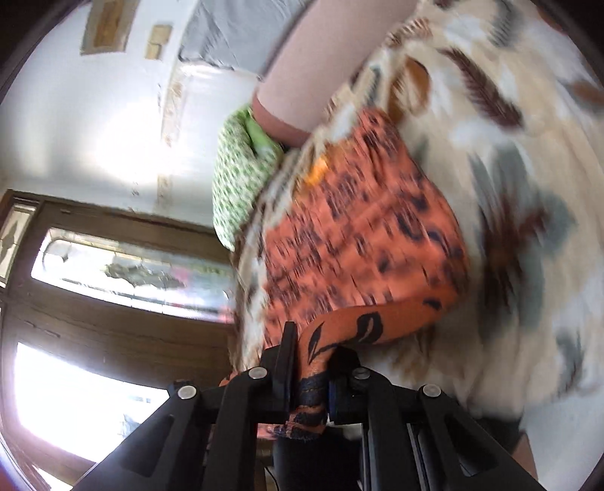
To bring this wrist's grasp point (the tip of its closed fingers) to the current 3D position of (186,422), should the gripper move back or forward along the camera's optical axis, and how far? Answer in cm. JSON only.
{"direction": "back", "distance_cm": 7.5}

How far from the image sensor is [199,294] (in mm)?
1218

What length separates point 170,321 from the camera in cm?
106.8

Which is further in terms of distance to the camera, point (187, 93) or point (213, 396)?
point (187, 93)

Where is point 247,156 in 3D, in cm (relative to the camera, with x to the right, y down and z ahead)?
(-18.2, -34.4, 66.3)

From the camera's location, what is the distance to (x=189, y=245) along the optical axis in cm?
129.9

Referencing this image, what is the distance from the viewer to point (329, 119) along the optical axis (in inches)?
20.27

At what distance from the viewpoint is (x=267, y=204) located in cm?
74.6

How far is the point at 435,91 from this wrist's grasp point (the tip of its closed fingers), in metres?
0.346

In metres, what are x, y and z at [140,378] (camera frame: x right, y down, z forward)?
(-0.832, 0.563, 0.866)

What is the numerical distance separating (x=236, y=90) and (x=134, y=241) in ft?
3.320

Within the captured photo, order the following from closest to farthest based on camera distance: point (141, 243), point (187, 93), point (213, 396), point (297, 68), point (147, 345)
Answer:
1. point (213, 396)
2. point (297, 68)
3. point (187, 93)
4. point (147, 345)
5. point (141, 243)

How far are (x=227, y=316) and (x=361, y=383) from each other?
1279mm

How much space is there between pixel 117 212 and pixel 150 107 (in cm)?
72.8

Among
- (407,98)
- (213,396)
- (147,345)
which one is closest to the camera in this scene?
(213,396)

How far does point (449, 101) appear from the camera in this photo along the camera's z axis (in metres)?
0.200

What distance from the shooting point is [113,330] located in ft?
2.863

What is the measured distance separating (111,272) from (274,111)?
1.184m

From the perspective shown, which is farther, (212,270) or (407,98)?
(212,270)

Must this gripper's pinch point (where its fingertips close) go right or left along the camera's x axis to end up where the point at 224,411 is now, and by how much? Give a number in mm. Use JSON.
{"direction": "left", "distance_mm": 27}

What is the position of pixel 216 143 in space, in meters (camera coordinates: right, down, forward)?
(-0.426, -0.589, 0.956)

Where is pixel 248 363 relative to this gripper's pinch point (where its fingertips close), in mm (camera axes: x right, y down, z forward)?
(-178, 262, 538)

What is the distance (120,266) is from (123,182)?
524mm

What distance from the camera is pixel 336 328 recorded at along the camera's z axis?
9.6cm

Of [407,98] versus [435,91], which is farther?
[407,98]

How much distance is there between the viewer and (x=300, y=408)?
0.079 meters

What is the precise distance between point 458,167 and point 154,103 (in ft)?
3.836
